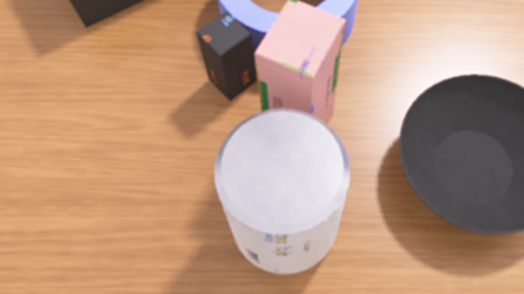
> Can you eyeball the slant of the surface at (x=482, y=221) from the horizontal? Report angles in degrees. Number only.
44
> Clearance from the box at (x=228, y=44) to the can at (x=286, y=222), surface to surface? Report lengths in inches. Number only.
2.7
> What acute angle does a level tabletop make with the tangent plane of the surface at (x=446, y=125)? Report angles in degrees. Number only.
36
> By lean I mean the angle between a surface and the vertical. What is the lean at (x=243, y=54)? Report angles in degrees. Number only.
0
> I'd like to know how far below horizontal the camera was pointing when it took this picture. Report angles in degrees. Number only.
66
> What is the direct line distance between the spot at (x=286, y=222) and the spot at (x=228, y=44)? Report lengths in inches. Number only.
5.9
